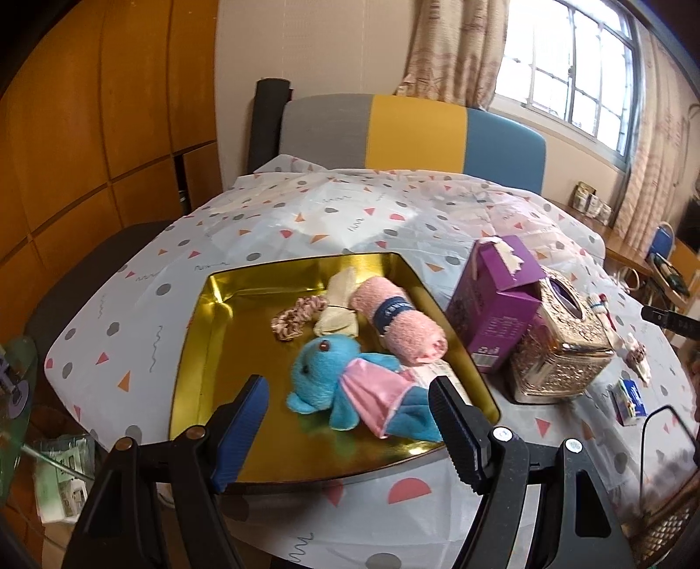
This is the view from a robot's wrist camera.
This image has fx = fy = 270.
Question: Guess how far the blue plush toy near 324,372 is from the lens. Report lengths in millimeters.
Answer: 212mm, roughly.

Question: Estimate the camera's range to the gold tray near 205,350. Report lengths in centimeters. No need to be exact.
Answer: Roughly 30cm from the viewpoint.

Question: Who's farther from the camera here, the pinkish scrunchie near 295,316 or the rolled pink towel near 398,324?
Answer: That would be the pinkish scrunchie.

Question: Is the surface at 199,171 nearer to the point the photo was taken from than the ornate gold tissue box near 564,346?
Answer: No

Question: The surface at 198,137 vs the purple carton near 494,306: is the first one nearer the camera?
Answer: No

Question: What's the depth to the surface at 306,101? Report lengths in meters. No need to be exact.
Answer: It's 0.90m away.

